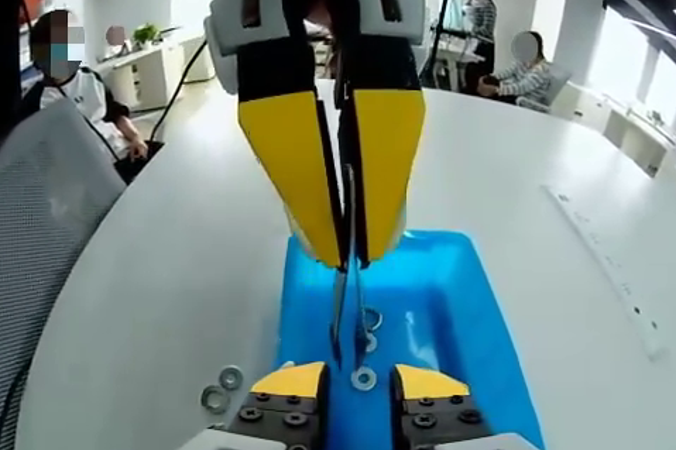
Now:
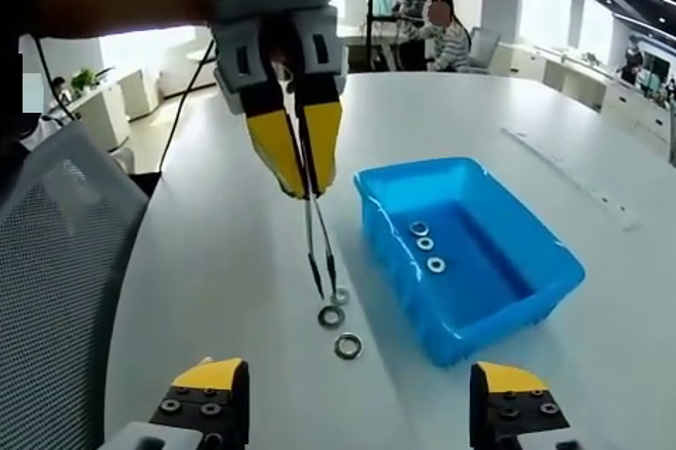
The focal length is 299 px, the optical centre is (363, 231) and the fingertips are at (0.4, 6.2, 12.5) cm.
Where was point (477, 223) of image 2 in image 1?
[451, 325]
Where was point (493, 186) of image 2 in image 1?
[480, 281]
